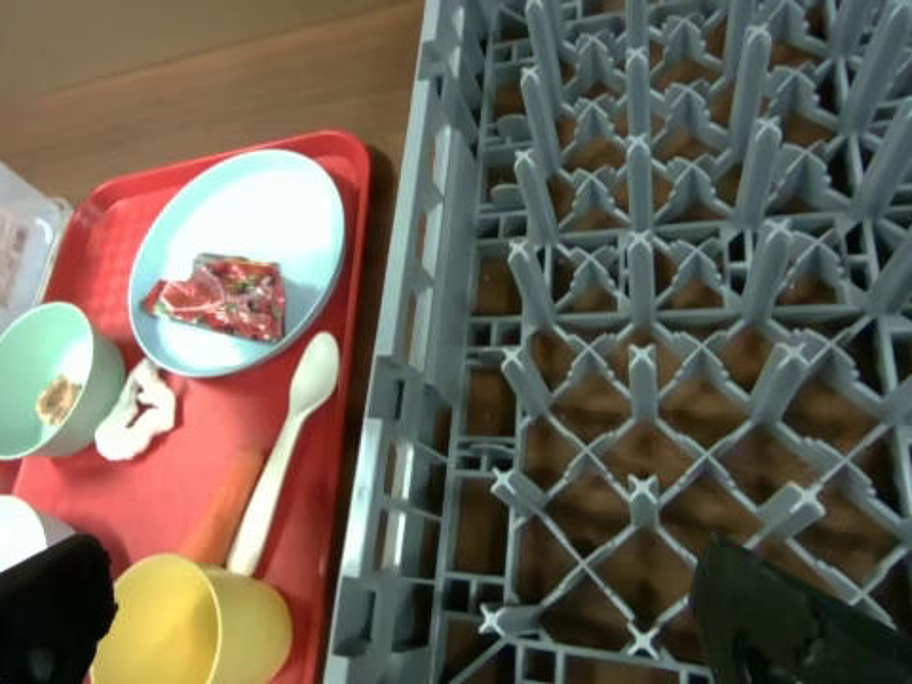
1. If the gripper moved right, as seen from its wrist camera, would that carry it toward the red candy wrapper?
No
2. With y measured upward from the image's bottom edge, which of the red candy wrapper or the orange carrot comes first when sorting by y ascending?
The orange carrot
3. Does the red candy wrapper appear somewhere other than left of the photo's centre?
No
